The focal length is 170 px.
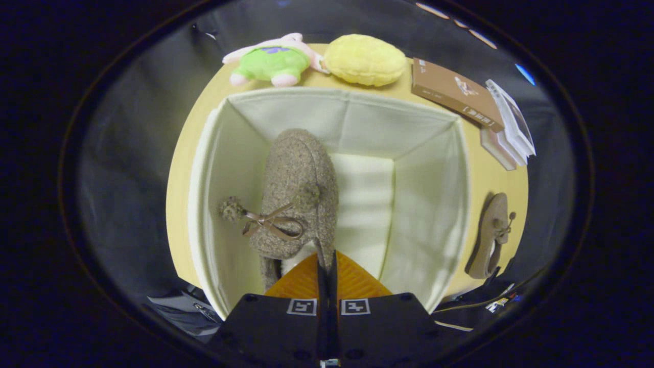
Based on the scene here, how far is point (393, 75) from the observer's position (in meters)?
0.221

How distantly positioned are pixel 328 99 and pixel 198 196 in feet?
0.394

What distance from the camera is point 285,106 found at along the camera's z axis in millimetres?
116

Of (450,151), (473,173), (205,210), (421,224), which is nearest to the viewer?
(205,210)

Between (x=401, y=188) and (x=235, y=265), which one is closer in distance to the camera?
(x=235, y=265)

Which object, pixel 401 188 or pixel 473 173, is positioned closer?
pixel 401 188

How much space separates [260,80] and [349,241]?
427 mm

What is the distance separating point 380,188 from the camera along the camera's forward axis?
24.6 centimetres

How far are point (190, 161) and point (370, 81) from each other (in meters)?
0.422

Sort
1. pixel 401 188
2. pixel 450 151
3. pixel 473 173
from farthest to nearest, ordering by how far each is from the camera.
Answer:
1. pixel 473 173
2. pixel 401 188
3. pixel 450 151

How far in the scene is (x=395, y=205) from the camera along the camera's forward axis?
0.232 meters

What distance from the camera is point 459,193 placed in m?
0.102

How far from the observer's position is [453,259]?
3.58 inches

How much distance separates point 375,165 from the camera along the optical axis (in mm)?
247

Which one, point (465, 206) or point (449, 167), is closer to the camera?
point (465, 206)

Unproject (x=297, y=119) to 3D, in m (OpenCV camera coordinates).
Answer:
(-0.032, -0.075, 0.140)

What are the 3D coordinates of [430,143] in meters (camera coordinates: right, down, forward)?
(0.102, -0.055, 0.144)

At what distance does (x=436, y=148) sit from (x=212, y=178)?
19.3 centimetres

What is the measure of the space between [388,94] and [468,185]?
0.988ft

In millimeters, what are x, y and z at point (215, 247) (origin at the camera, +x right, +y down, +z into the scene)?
(-87, 49, 96)

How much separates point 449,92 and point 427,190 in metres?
0.309

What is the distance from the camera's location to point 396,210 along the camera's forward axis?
0.226 meters

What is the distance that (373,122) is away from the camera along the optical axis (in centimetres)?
13.6
